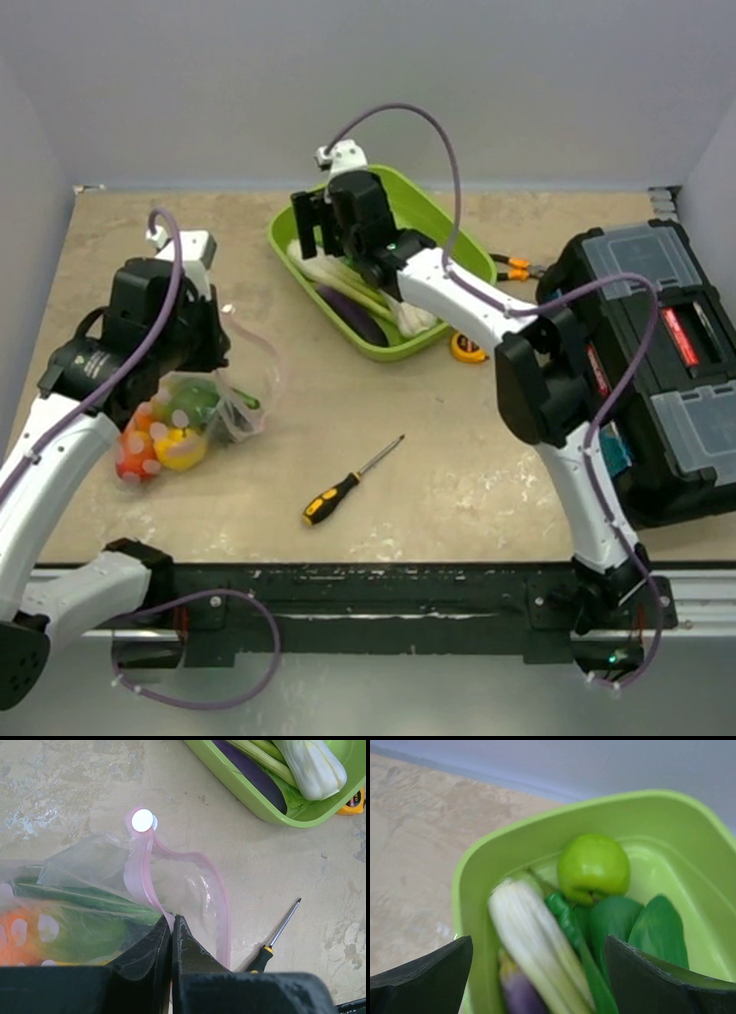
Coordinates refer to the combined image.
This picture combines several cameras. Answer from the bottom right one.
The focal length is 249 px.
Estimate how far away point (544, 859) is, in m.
0.311
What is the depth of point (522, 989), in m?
0.240
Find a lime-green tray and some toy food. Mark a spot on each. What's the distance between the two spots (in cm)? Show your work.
Lime-green tray: pixel (468, 911), depth: about 24.2 cm
Toy food: pixel (593, 866), depth: about 23.8 cm
Difference in the image plane: about 12.8 cm
Depth difference = 24.2 - 23.8 = 0.4 cm
Straight-line distance = sqrt(difference in the image plane^2 + depth difference^2) = sqrt(12.8^2 + 0.4^2) = 12.8 cm
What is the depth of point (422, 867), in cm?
33.7
